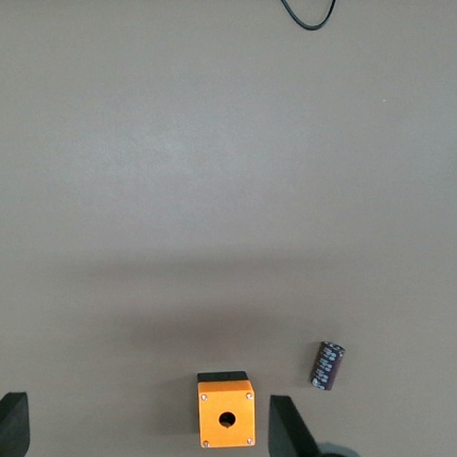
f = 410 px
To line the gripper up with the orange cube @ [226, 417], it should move 7.6 centimeters right and 19.7 centimeters down.
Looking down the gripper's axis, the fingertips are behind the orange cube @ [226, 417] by 35.9 centimeters.
